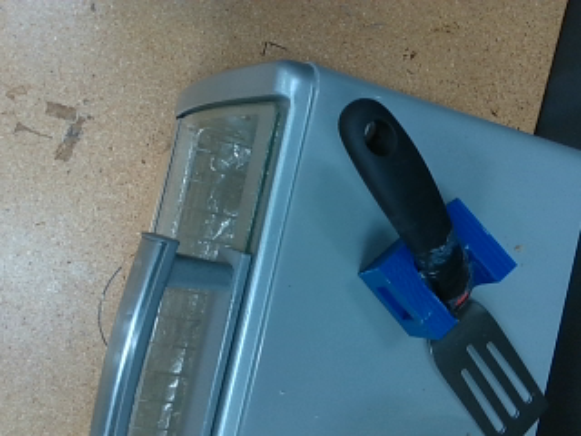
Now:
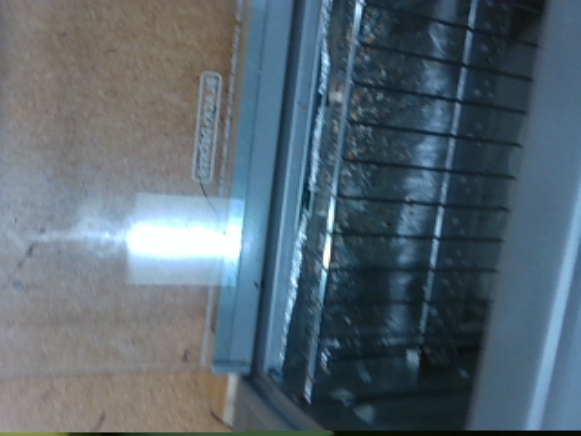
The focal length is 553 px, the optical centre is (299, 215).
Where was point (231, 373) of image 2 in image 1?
out of view
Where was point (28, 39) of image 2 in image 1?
out of view
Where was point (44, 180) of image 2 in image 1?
out of view
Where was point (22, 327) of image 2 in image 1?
out of view
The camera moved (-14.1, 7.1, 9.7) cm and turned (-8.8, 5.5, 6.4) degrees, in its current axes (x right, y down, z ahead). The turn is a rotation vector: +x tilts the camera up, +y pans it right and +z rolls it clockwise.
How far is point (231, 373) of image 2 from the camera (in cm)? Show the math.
Match in image 1: out of view, so can't triangulate
Estimated depth ≈ 32.9 cm
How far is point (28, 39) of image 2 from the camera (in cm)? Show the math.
Match in image 1: out of view, so can't triangulate
Estimated depth ≈ 31.4 cm
